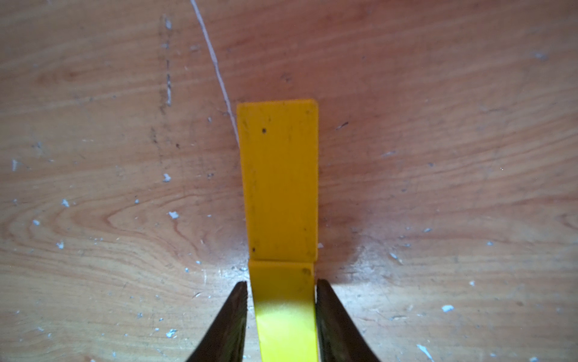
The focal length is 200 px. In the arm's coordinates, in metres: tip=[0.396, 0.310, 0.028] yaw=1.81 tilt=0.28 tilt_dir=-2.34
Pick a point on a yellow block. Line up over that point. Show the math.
Yellow block: pixel (278, 285)
Going straight down, the gripper lands at: (284, 292)
Offset right in the image: about -0.001 m
Offset up in the image: about 0.012 m
Image right, in the arm's axes = (cos(yaw), sin(yaw)) = (cos(1.81), sin(1.81)) = (-0.237, 0.972)
Image up, in the arm's axes = (-sin(yaw), cos(yaw)) = (-0.972, -0.237)
Move = offset right * image right + offset up * image up = -0.001 * (-0.237, 0.972) + 0.012 * (-0.972, -0.237) = (-0.011, -0.004) m
Target = tip + move = (0.396, 0.310) + (-0.011, -0.004) = (0.385, 0.306) m
Distance to move = sqrt((-0.011)^2 + (-0.004)^2) = 0.012 m
Lined up already (within 0.02 m)? 0.012 < 0.02, so yes
